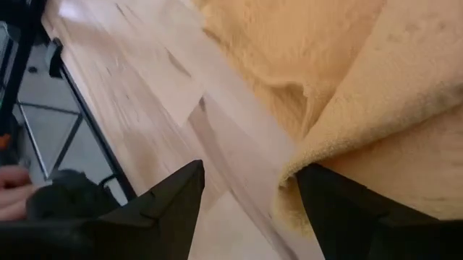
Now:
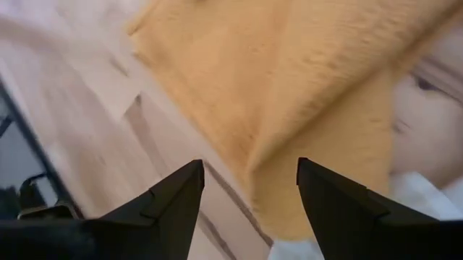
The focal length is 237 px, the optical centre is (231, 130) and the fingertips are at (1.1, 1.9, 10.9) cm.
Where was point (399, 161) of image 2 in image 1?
out of view
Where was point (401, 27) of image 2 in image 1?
out of view
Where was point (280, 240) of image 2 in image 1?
out of view
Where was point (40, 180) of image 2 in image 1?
[111, 182]
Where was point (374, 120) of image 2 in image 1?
out of view
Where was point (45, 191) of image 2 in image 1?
[117, 194]
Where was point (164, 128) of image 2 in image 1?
[231, 136]
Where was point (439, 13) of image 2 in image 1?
out of view
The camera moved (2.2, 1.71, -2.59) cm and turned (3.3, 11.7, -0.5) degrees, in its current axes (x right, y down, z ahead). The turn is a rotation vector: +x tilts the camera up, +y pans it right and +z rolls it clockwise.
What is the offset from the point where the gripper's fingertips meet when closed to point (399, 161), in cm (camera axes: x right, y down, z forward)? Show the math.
Same point in image 1: out of view, so can't triangulate
Depth ≈ 14.5 cm
Right of the camera ≈ 10.5 cm
Down from the camera ≈ 1.9 cm
Offset = (right, down, depth) - fingertips = (10.5, 1.9, 14.5) - (1.1, 1.9, 10.9) = (9.4, 0.0, 3.6) cm
Between the fingers? no
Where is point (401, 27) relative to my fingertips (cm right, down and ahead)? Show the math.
Same point in image 1: out of view, so can't triangulate
Depth ≈ 13.9 cm
Right of the camera ≈ 10.2 cm
Down from the camera ≈ -6.2 cm
Offset = (right, down, depth) - fingertips = (10.2, -6.2, 13.9) - (1.1, 1.9, 10.9) = (9.1, -8.1, 3.0) cm
Between the fingers? no
